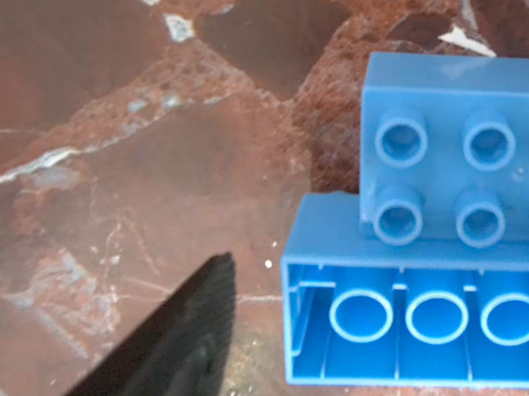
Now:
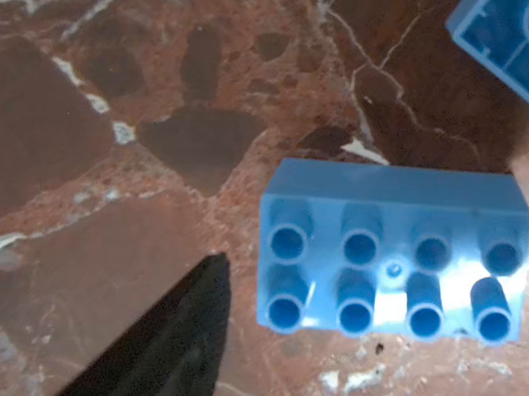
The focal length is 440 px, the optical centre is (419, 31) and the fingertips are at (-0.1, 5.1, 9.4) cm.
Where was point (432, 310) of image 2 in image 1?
out of view
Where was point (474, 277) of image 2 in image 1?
out of view
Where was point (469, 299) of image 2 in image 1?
out of view
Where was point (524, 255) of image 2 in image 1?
out of view
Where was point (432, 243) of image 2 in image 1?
out of view
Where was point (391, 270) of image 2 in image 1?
[518, 171]
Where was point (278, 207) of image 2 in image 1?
[387, 101]
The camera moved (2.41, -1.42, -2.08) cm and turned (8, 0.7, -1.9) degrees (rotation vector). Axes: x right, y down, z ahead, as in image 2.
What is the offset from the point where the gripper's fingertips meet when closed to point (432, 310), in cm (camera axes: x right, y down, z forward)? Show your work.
Match in image 1: out of view, so can't triangulate
Depth by eye: about 10.3 cm
Right of the camera: about 0.3 cm
Down from the camera: about 6.1 cm
Offset = (right, down, depth) - fingertips = (0.3, 6.1, 10.3) - (-0.1, 5.1, 9.4) = (0.4, 1.0, 0.9) cm
Would closing now pinch that exact spot? maybe
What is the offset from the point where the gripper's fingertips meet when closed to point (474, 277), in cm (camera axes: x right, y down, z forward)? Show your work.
Match in image 1: out of view, so can't triangulate
Depth by eye: about 10.4 cm
Right of the camera: about 1.3 cm
Down from the camera: about 5.4 cm
Offset = (right, down, depth) - fingertips = (1.3, 5.4, 10.4) - (-0.1, 5.1, 9.4) = (1.4, 0.3, 1.0) cm
Would closing now pinch that exact spot? maybe
